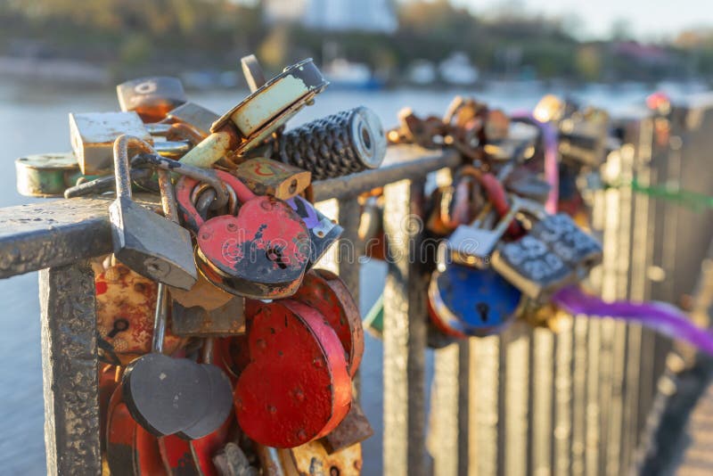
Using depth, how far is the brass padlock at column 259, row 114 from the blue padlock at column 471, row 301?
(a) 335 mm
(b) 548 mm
a
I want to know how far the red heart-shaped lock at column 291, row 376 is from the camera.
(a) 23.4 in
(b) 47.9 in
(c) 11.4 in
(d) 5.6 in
a
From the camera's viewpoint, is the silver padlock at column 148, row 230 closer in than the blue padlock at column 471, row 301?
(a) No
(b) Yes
b
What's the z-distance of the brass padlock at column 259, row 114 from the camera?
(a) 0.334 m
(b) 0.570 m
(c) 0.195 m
b
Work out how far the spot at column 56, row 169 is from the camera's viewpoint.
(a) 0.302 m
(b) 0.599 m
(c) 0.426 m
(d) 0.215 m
b
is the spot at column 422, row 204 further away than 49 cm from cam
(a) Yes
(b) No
a
